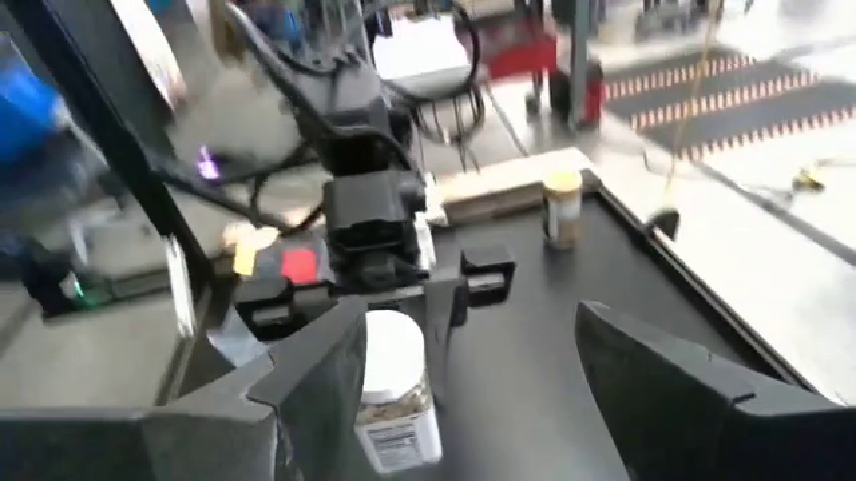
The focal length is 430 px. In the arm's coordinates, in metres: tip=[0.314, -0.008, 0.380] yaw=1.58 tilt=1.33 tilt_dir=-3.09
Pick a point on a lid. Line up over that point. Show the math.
Lid: pixel (396, 342)
Going straight down, the gripper lands: below the picture
Gap right in the picture ≈ -0.040 m
Gap up in the picture ≈ 0.063 m
Picture right, in the arm's axes = (cos(yaw), sin(yaw)) = (cos(1.58), sin(1.58)) = (-0.009, 1.000)
Picture up, in the arm's axes = (-sin(yaw), cos(yaw)) = (-1.000, -0.009)
Move = gap right × picture right + gap up × picture up = -0.040 × (-0.009, 1.000) + 0.063 × (-1.000, -0.009) = (-0.063, -0.041) m
New position = tip + move = (0.314, -0.008) + (-0.063, -0.041) = (0.251, -0.049) m
Length of the move = √((-0.063)² + (-0.041)²) = 0.075 m
Already lined up (within 0.02 m)? 0.075 ≥ 0.02, so no
